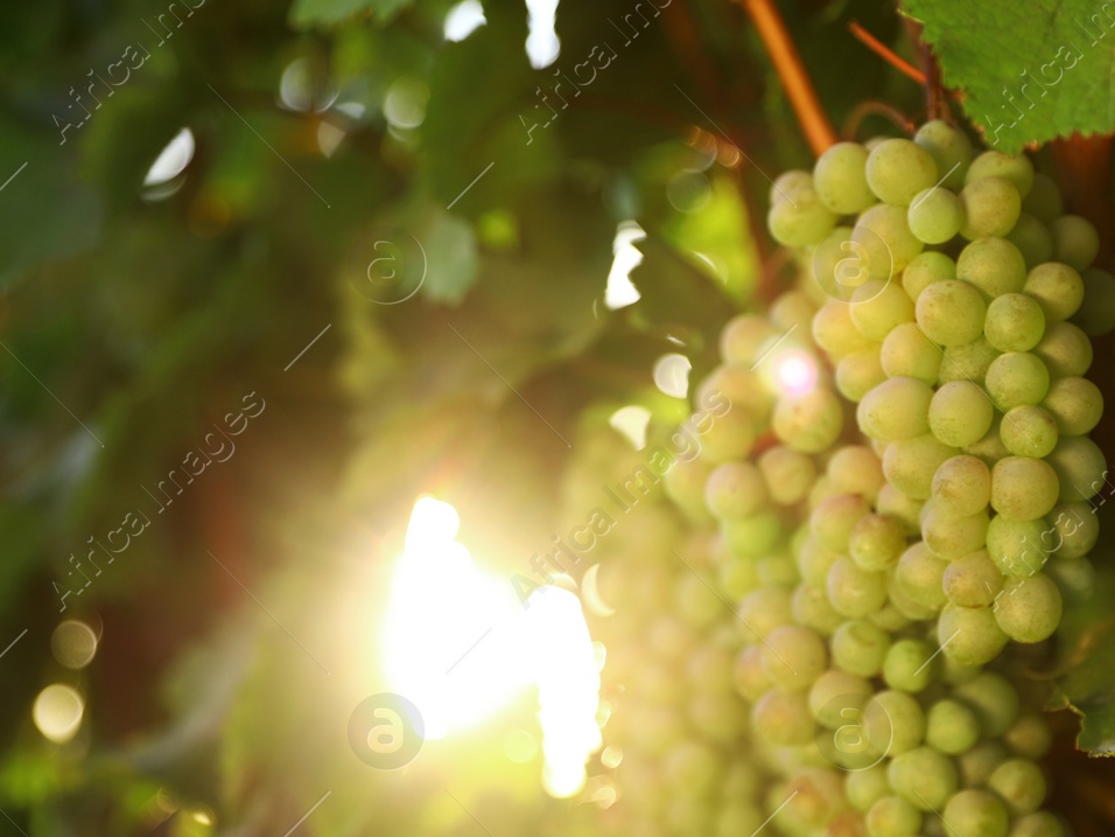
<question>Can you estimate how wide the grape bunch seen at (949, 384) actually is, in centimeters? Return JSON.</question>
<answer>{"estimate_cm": 7.1}</answer>
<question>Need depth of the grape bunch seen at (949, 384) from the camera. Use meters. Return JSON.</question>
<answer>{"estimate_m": 0.382}</answer>
